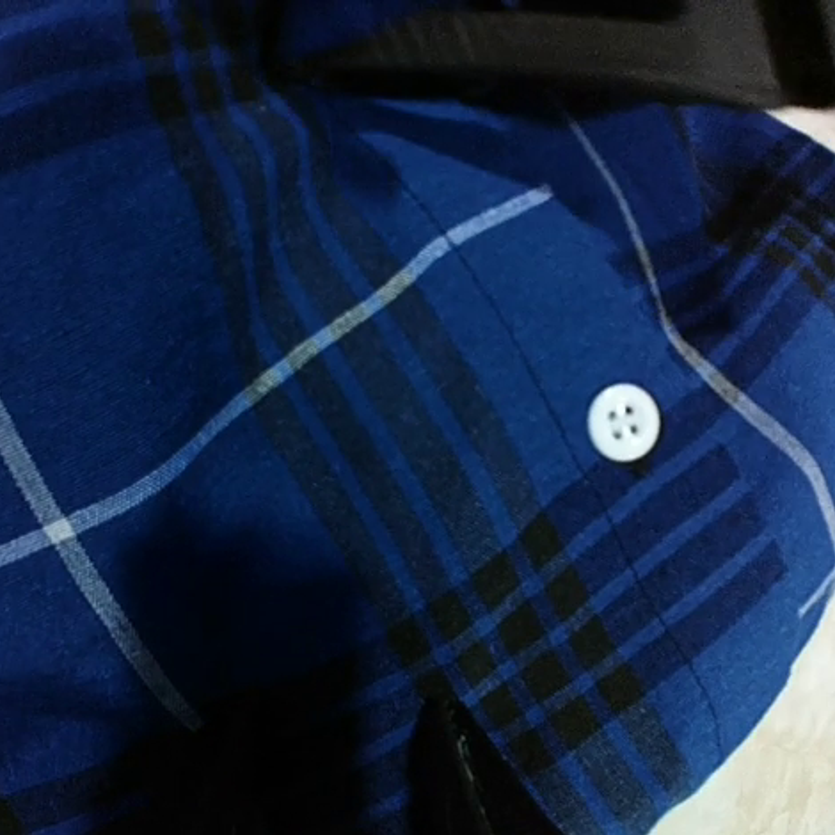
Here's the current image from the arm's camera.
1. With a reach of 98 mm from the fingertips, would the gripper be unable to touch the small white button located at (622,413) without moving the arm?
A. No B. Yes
A
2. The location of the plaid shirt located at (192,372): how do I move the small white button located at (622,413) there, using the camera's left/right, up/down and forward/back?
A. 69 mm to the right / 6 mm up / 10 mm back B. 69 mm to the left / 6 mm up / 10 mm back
B
